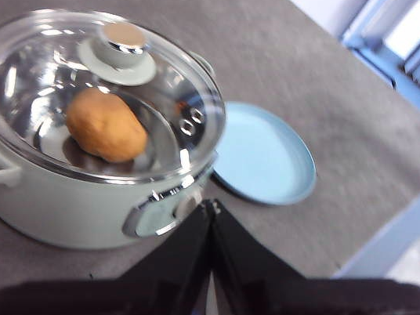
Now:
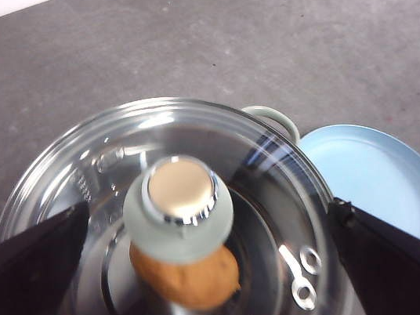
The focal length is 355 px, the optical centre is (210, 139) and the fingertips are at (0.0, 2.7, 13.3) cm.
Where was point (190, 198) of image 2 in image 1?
[127, 43]
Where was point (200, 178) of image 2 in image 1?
[137, 37]
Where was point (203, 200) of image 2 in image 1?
[135, 46]
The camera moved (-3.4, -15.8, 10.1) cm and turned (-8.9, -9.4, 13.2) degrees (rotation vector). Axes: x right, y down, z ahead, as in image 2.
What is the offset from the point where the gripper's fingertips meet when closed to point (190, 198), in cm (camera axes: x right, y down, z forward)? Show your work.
Match in image 1: (127, 43)
Lens distortion: small
Without the rotation = (127, 43) rotated by (8.9, 9.4, -13.2) degrees = (157, 1)
Parallax in y = 1 - 198 = -197 px
Pixels from centre = 1 - 139 = -138 px
Depth = (focal length · move down - pixels from centre · move ahead) / parallax = (355 · (-15.8) - (-138) · 10.1) / (-197) = (-5609 - (-1393.8)) / (-197) = -4215.2 / (-197) = 21.4 cm
Right of the camera = (x - centre x) · depth / focal length = (190 - 210) · 21.4 / 355 = -1.2 cm
Down from the camera = (y - centre y) · depth / focal length = (198 - 139) · 21.4 / 355 = 3.6 cm
From the fingertips = (right, down, depth) - fingertips = (-1.2, 3.6, 21.4) - (0.0, 2.7, 13.3) = (-1.2, 0.9, 8.1) cm
Between the fingers? no
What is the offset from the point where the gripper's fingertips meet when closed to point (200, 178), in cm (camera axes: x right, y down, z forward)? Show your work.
Match in image 1: (137, 37)
Lens distortion: small
Without the rotation = (137, 37) rotated by (8.9, 9.4, -13.2) degrees = (165, -8)
Parallax in y = -8 - 178 = -186 px
Pixels from centre = -8 - 139 = -147 px
Depth = (focal length · move down - pixels from centre · move ahead) / parallax = (355 · (-15.8) - (-147) · 10.1) / (-186) = (-5609 - (-1484.7)) / (-186) = -4124.3 / (-186) = 22.2 cm
Right of the camera = (x - centre x) · depth / focal length = (200 - 210) · 22.2 / 355 = -0.6 cm
Down from the camera = (y - centre y) · depth / focal length = (178 - 139) · 22.2 / 355 = 2.4 cm
From the fingertips = (right, down, depth) - fingertips = (-0.6, 2.4, 22.2) - (0.0, 2.7, 13.3) = (-0.6, -0.3, 8.9) cm
Between the fingers? no
